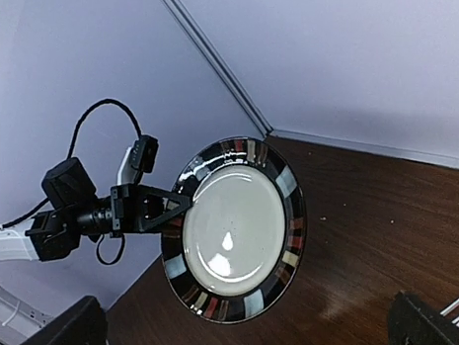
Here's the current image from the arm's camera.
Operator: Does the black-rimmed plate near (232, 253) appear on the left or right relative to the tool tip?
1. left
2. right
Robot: 1. left
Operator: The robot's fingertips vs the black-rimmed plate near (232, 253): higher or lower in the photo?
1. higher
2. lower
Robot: 2. lower
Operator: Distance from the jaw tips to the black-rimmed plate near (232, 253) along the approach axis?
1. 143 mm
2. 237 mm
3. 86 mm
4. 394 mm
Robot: 2. 237 mm
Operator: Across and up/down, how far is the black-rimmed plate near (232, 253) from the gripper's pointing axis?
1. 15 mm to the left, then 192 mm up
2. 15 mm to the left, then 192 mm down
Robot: 2. 15 mm to the left, then 192 mm down
